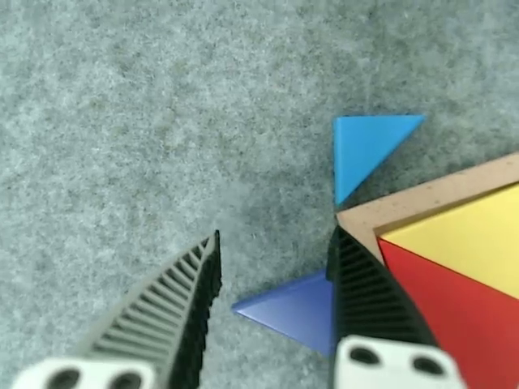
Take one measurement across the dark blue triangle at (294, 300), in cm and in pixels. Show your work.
Real size: about 2.4 cm
Endpoints: (279, 332), (306, 276)
Size in pixels = sqrt((306 - 279)^2 + (332 - 276)^2) = 62 px
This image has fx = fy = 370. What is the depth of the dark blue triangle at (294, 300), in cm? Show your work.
Distance from the camera = focal length * real size / size in pixels = 370 * 2.4 / 62 = 14.3 cm
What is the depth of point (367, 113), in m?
0.156
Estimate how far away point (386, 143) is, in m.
0.143
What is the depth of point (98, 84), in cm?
16.8
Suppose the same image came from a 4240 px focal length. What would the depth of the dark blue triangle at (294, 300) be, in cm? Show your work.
Distance from the camera = focal length * real size / size in pixels = 4240 * 2.4 / 62 = 164.1 cm
